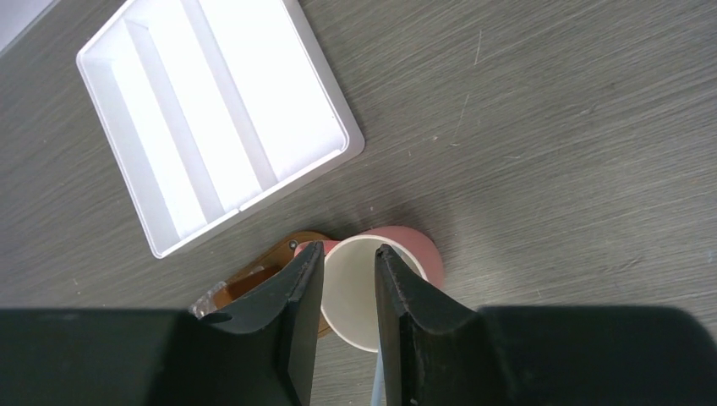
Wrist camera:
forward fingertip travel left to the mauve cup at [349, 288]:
2.0 in
